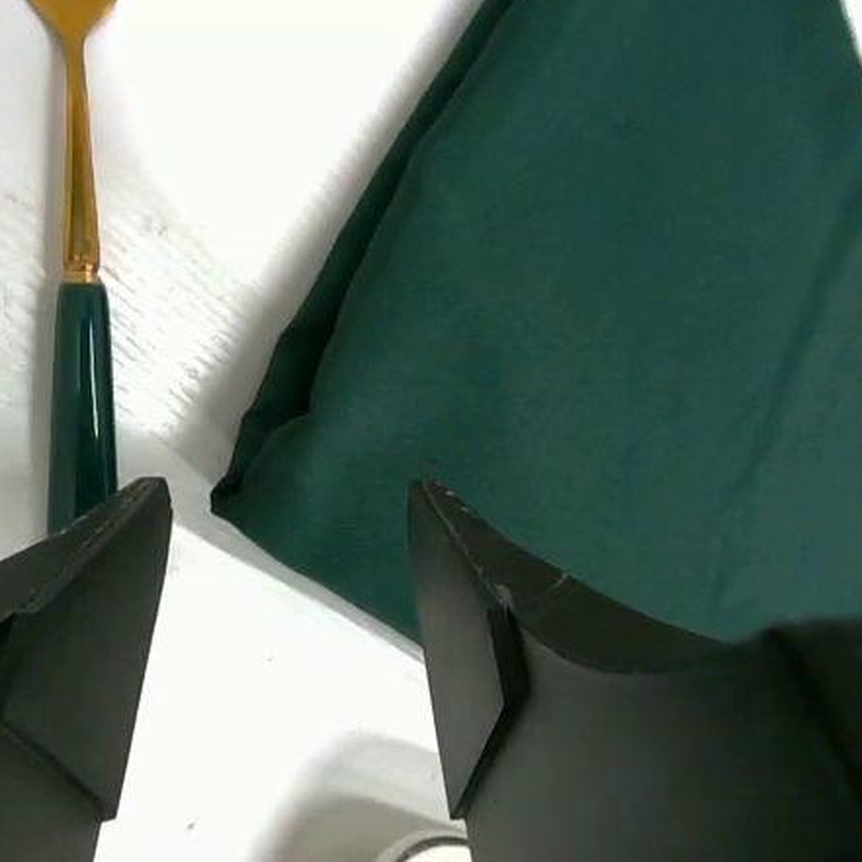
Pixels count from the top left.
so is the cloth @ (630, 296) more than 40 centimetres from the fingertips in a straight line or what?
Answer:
Nope.
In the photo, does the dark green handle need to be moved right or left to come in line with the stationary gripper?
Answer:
right
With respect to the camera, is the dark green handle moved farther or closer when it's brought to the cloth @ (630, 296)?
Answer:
farther
